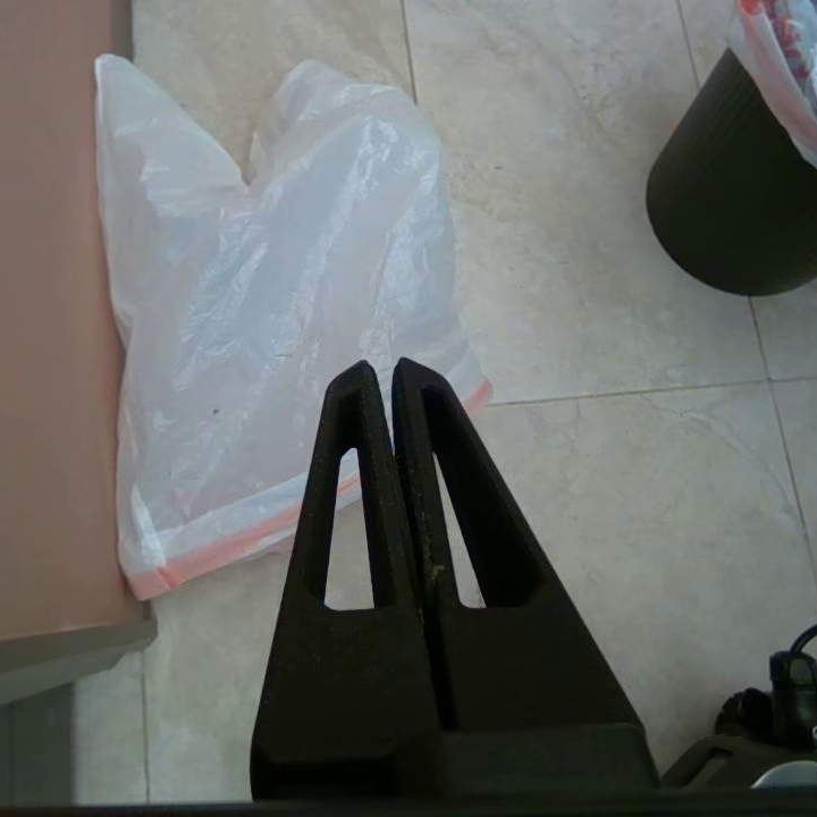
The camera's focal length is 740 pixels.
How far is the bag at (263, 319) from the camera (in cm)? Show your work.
Actual span ≈ 26.9 cm
Endpoints: (119, 327), (453, 309)
Span in pixels = √((453 - 119)² + (327 - 309)²) = 334 px
Depth = focal length · actual span / span in pixels = 740 · 26.9 / 334 = 59.6 cm
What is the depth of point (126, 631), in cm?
57.4
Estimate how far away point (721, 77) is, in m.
0.60
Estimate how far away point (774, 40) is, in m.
0.49
